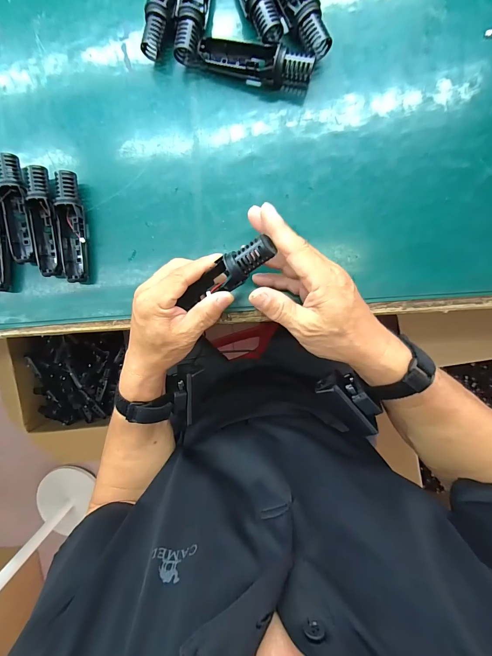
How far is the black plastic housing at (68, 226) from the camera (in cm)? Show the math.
Opposite edges: (63, 170), (80, 282)
Real size ≈ 13.3 cm
Apparent size = √((80 − 63)² + (282 − 170)²) = 113 px
Focal length ≈ 300 px
Depth = focal length × real size / apparent size = 300 × 13.3 / 113 = 35.3 cm
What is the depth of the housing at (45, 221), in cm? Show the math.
Opposite edges: (33, 164), (51, 276)
Real size ≈ 13.3 cm
Apparent size = √((51 − 33)² + (276 − 164)²) = 113 px
Depth = focal length × real size / apparent size = 300 × 13.3 / 113 = 35.3 cm
